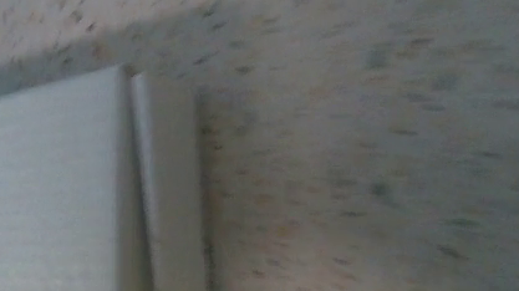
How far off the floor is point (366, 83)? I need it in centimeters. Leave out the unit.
0.0
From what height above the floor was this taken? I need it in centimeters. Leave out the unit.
12.5
